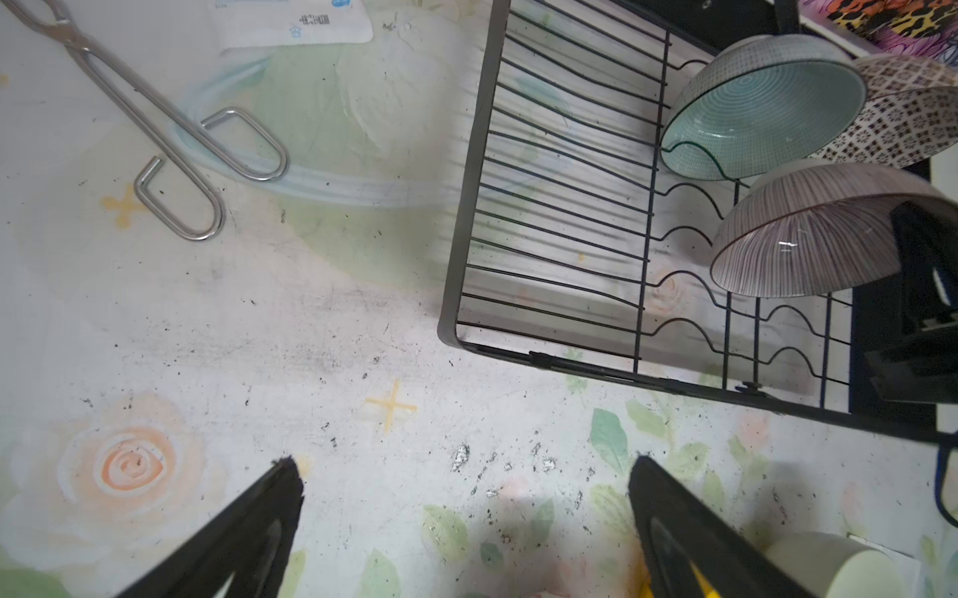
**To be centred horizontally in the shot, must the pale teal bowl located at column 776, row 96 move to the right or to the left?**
left

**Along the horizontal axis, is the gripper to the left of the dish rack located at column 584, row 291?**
yes

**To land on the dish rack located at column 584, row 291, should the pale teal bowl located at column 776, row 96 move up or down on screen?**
down

